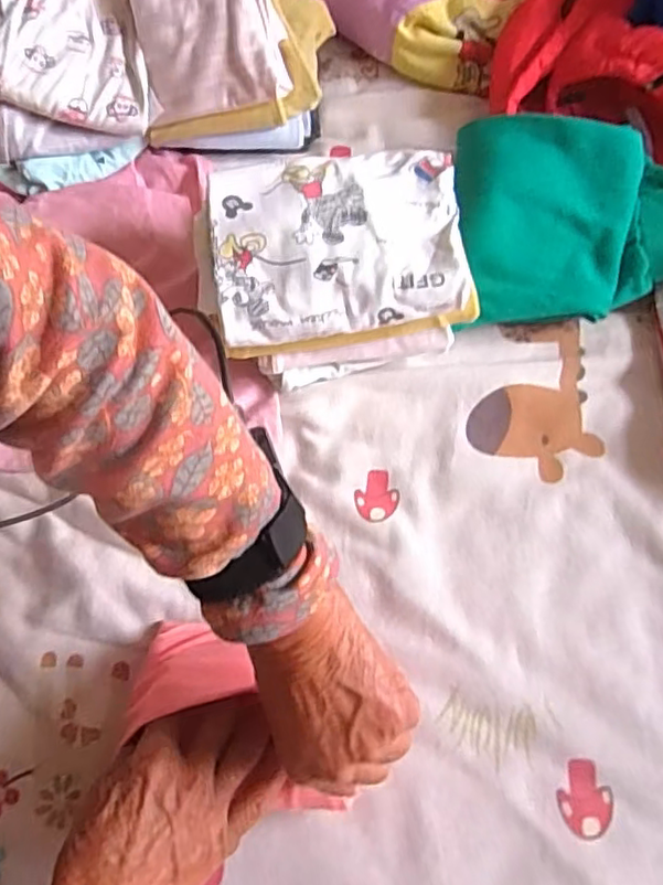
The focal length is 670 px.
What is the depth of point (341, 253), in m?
0.473
